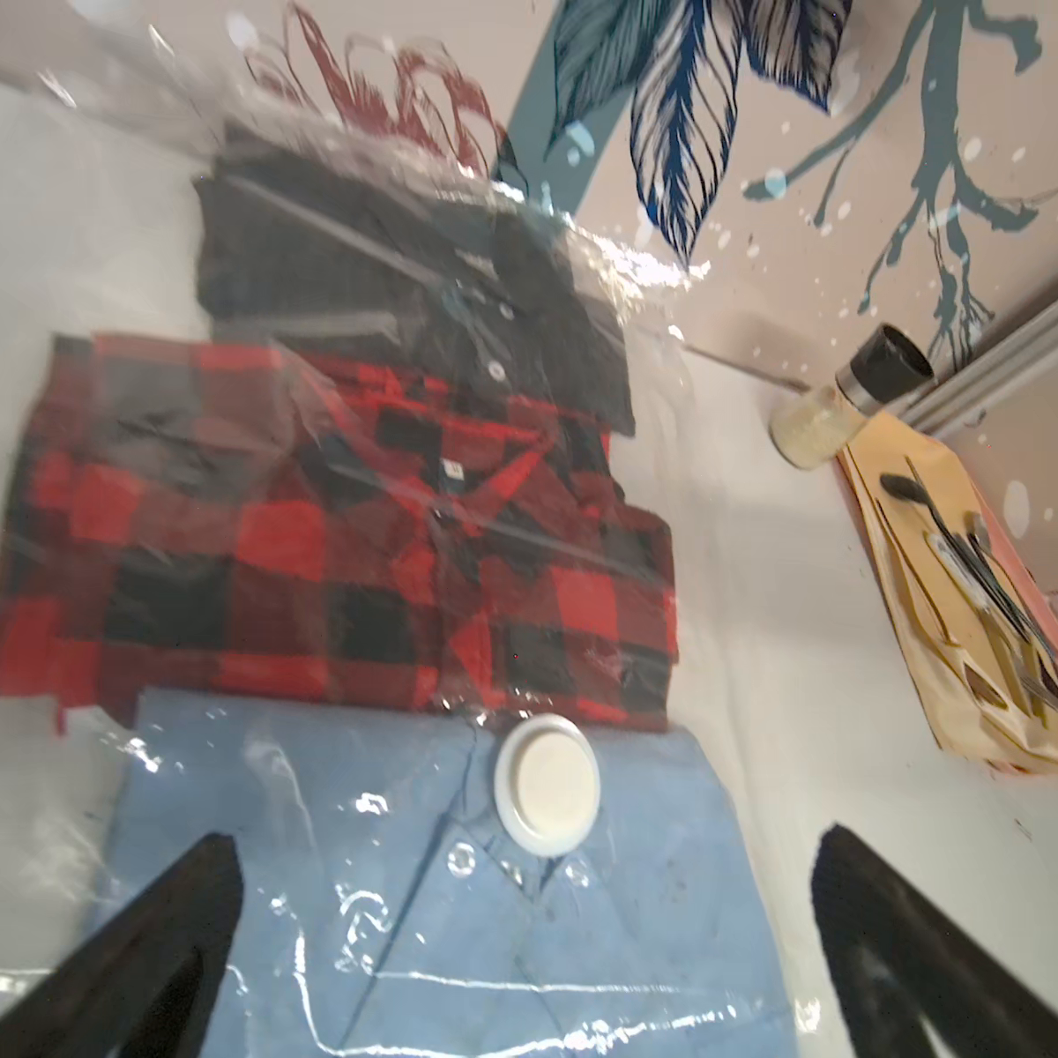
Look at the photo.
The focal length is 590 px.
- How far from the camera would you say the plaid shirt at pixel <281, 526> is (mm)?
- Roughly 259 mm from the viewpoint.
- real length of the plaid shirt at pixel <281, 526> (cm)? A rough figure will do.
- I make the plaid shirt at pixel <281, 526> about 32 cm.
